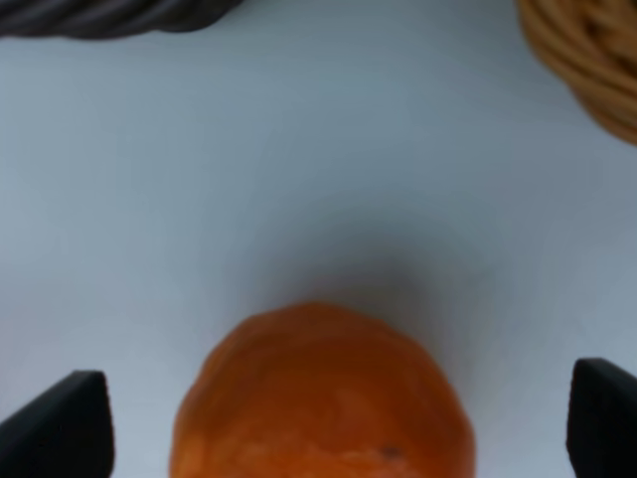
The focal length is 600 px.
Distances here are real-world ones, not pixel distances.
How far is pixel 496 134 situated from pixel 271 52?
0.072 meters

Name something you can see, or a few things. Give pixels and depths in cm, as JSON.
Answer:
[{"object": "tangerine", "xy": [323, 399], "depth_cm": 12.8}]

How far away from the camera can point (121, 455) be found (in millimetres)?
196

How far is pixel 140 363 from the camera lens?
0.193 meters

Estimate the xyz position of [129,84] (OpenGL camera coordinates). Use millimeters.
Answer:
(-58, 47, -187)

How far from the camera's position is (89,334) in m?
0.193

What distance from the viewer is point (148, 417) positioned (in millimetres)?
194

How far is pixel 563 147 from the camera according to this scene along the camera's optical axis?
0.179 meters

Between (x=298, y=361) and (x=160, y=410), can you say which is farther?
(x=160, y=410)

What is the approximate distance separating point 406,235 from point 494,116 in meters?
0.044

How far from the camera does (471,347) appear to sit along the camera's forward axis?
7.25 inches

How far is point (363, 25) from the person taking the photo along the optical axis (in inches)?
7.15

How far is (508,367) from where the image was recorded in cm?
18.4

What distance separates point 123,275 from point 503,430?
0.126 m

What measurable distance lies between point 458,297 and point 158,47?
0.118 meters

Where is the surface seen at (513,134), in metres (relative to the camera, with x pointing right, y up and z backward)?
(0.057, 0.031, -0.180)

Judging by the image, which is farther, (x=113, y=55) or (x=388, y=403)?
(x=113, y=55)
